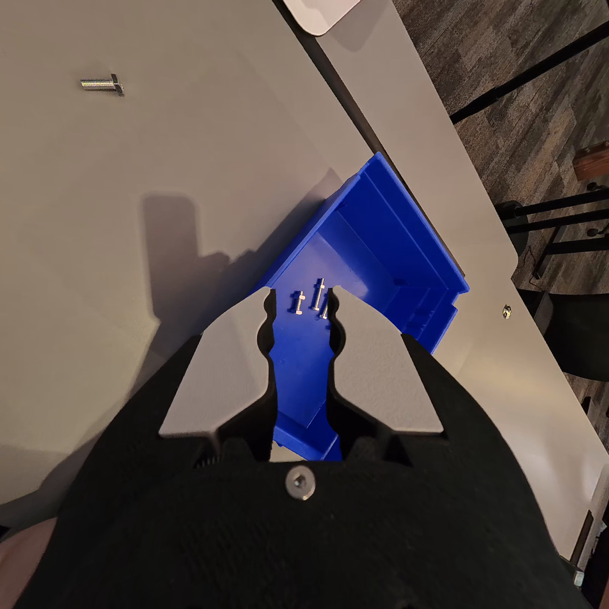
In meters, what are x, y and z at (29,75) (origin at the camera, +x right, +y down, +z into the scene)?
(-0.231, -0.193, 0.215)

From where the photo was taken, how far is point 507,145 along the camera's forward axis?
1694 millimetres

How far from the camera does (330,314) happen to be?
127 millimetres

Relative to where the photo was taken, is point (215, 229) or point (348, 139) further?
point (348, 139)

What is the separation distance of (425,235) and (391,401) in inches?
11.12

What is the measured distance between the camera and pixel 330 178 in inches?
13.69

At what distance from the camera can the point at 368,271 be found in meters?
0.38

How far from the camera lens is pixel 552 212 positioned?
1.99 metres

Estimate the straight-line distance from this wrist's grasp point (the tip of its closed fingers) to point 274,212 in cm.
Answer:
20.6

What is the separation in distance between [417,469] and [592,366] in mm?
1470

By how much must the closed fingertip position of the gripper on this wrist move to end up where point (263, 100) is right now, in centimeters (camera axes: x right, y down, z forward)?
(-4.7, -23.4, 15.5)

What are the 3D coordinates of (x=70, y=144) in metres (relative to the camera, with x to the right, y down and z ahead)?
(-0.210, -0.144, 0.230)

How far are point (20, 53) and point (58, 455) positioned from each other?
0.35 metres

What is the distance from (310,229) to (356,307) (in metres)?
0.14

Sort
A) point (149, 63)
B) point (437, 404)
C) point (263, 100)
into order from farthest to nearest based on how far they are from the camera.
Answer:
point (263, 100), point (149, 63), point (437, 404)

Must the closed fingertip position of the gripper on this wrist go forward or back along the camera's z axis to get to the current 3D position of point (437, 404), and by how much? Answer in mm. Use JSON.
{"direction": "back", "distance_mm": 76}

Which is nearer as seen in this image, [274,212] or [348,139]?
[274,212]

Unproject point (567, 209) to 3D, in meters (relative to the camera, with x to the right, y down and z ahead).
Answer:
(2.175, -0.782, 2.109)

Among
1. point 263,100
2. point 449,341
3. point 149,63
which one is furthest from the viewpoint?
point 449,341

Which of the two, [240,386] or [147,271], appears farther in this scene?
[147,271]

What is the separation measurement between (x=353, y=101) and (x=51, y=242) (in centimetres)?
39.1

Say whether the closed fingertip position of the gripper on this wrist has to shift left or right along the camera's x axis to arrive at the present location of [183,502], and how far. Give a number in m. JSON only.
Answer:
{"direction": "left", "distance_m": 0.021}

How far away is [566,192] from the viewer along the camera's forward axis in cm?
208.3

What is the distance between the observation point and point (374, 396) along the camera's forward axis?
7.2 centimetres

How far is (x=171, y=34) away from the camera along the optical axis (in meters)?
0.26

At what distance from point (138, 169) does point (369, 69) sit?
0.34 meters

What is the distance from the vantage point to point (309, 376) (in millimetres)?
355
